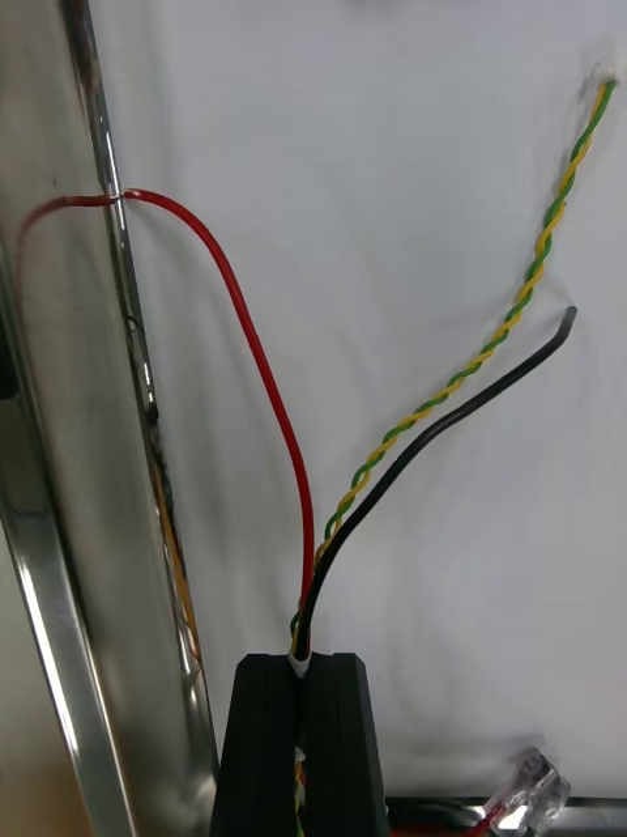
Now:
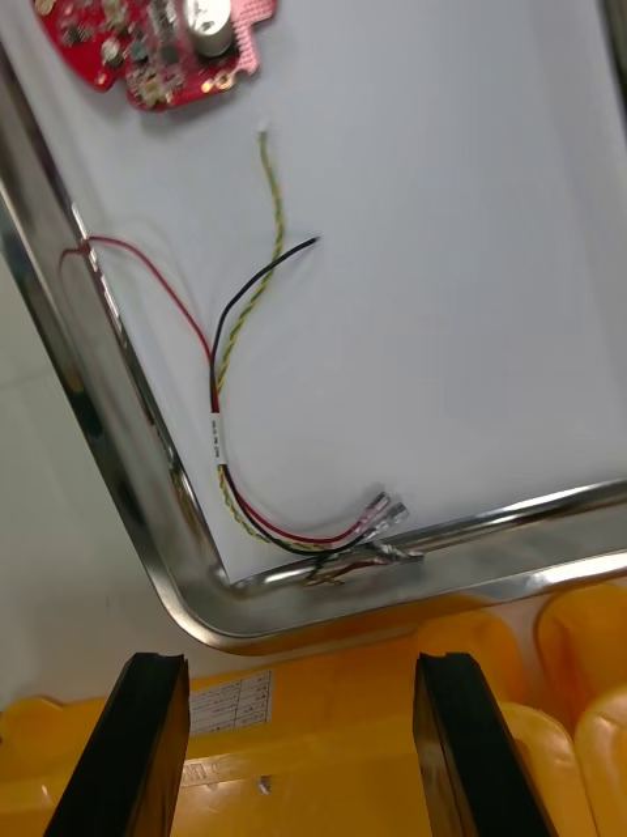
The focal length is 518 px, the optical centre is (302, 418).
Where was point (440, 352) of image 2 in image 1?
out of view
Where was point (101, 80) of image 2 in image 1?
out of view
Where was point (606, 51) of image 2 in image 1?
out of view
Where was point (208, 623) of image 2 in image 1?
out of view
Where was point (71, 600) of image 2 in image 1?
out of view
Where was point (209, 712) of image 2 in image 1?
out of view
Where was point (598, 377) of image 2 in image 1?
out of view
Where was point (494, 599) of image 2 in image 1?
out of view
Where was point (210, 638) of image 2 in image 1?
out of view
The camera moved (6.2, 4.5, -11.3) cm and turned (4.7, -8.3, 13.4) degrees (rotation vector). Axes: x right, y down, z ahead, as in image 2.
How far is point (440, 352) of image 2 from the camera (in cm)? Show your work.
Match in image 1: out of view, so can't triangulate
Depth ≈ 21.4 cm
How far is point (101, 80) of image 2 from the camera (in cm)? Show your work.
Match in image 1: out of view, so can't triangulate
Depth ≈ 19.1 cm
